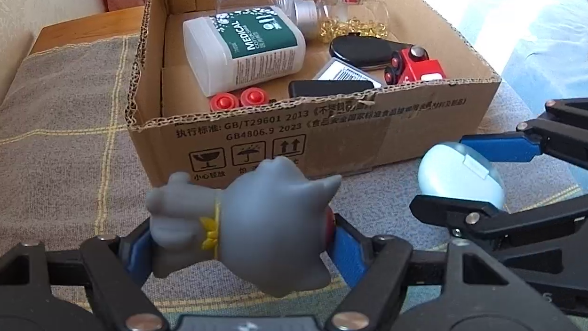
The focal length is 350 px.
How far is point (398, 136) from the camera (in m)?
0.22
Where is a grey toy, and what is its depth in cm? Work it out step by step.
Pixel: (268, 227)
Edge pixels: (149, 212), (332, 232)
Size in the image = √((332 - 149)² + (232 - 212)²) = 184 px
Actual size ≈ 6.7 cm
Distance from the camera = focal length · actual size / size in the image = 350 · 6.7 / 184 = 12.7 cm
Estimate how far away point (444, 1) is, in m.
0.81
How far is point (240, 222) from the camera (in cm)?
11.8
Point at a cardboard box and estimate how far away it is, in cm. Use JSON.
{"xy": [362, 131], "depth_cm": 20.7}
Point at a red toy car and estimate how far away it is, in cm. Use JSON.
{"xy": [411, 63], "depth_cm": 23.5}
